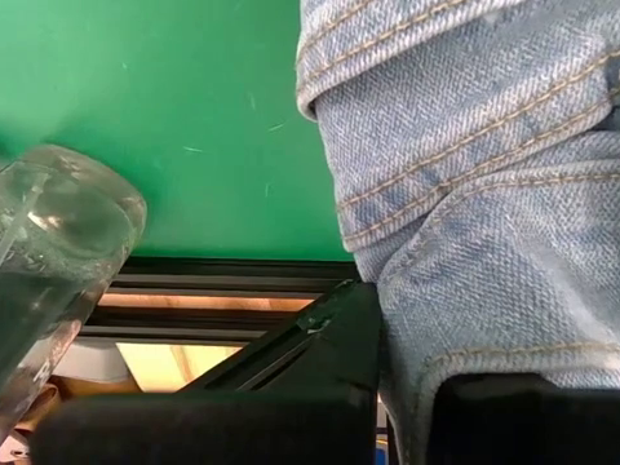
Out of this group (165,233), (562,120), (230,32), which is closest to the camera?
(562,120)

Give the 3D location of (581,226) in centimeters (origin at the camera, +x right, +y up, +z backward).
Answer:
(4.9, 0.1, -7.2)

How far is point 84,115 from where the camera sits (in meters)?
0.24

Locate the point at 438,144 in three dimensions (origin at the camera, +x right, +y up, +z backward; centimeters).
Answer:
(2.5, 1.7, -8.1)

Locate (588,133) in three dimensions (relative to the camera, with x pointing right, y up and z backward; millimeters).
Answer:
(51, 18, -72)

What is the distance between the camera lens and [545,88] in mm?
72

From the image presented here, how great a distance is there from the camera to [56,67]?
22.6cm

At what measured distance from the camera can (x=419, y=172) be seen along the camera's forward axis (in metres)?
0.08

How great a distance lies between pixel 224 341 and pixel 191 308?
0.114 feet

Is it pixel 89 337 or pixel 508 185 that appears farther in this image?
pixel 89 337

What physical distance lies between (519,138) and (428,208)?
0.02 metres

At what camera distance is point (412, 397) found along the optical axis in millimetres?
70

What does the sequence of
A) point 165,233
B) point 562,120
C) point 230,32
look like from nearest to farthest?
point 562,120 < point 230,32 < point 165,233

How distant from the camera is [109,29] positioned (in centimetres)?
21.1

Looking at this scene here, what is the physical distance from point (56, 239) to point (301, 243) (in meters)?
0.14

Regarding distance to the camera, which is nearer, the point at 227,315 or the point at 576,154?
the point at 576,154

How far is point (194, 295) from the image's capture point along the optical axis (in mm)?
297

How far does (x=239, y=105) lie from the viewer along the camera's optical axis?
0.746 feet

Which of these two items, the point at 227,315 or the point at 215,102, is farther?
the point at 227,315

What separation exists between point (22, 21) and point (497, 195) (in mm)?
241

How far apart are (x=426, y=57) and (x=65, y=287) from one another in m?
0.22

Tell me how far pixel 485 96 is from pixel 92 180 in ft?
0.78

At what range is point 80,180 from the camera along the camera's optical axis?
0.818 feet
